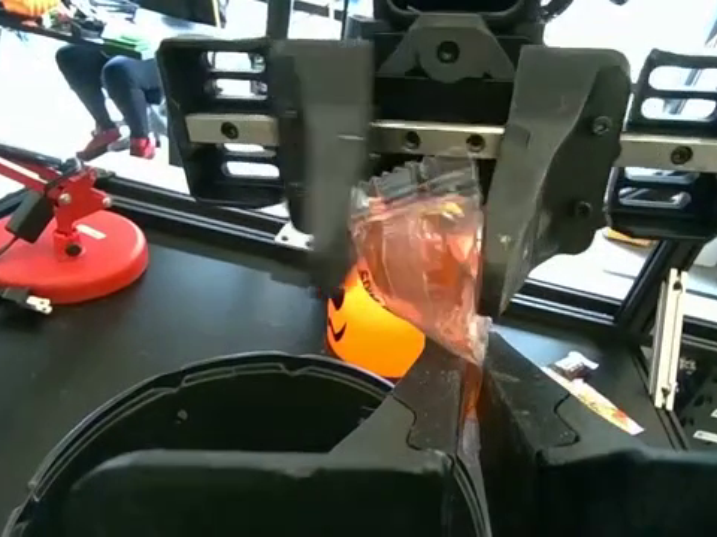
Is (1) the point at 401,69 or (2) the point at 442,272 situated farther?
(1) the point at 401,69

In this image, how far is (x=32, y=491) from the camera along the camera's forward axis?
0.178 m

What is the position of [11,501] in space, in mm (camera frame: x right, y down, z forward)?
(-210, 142, 307)

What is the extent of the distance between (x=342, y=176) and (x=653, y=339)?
1.669ft

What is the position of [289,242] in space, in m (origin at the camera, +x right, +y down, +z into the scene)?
(-0.081, -0.031, 0.583)

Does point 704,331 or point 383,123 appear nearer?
point 383,123

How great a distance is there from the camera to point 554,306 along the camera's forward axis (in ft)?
1.882

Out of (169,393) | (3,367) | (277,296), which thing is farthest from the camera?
(277,296)

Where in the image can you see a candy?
(423, 261)

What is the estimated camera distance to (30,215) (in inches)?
17.93

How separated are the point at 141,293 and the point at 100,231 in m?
0.085

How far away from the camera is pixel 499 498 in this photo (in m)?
0.068

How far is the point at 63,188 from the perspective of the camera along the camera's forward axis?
17.50 inches

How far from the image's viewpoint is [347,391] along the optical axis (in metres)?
0.259

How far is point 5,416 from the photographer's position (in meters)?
0.356

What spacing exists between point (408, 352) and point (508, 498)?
1.198 ft

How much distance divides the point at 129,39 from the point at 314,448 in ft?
5.933

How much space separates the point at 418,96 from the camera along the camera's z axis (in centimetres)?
15.0
